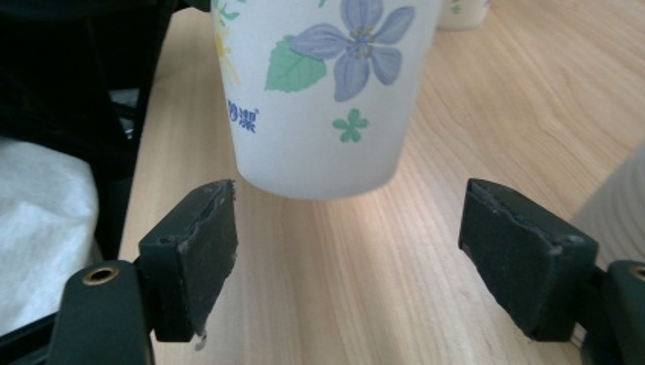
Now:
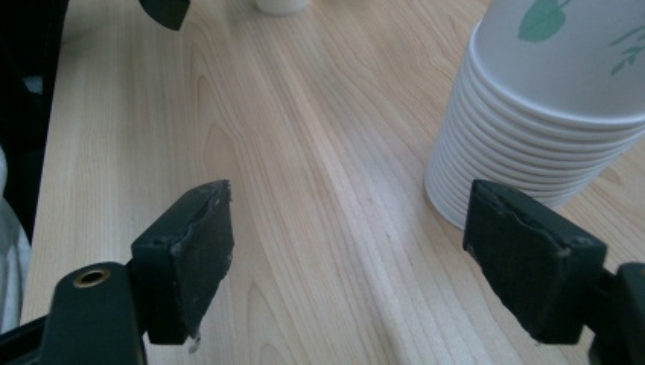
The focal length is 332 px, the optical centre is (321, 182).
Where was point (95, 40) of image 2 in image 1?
[183, 79]
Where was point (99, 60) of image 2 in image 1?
[186, 100]
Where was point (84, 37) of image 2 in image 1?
[174, 75]
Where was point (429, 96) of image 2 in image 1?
[539, 168]
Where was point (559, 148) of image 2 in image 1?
out of view
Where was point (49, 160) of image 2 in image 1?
[134, 203]
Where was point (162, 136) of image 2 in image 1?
[240, 188]
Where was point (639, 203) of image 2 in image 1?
out of view
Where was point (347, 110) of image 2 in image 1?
[439, 177]
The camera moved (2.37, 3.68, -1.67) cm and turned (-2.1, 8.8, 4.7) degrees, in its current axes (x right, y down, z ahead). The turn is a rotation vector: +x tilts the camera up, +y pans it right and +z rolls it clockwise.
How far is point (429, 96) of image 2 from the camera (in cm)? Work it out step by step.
Match in image 1: (539, 168)
Lens distortion: small
Corrected for the turn = (539, 168) rotated by (2.1, -8.8, -4.7) degrees = (471, 143)
Parallax in y = 143 - 96 = 47 px
Pixels from centre = 143 - 182 = -39 px
Depth = (focal length * move down - pixels from centre * move ahead) / parallax = (332 * 3.68 - (-39) * (-1.67)) / 47 = (1221.76 - 65.13) / 47 = 1156.63 / 47 = 24.6 cm
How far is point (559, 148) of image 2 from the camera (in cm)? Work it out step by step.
Match in image 1: out of view, so can't triangulate
Depth by eye: about 11.7 cm
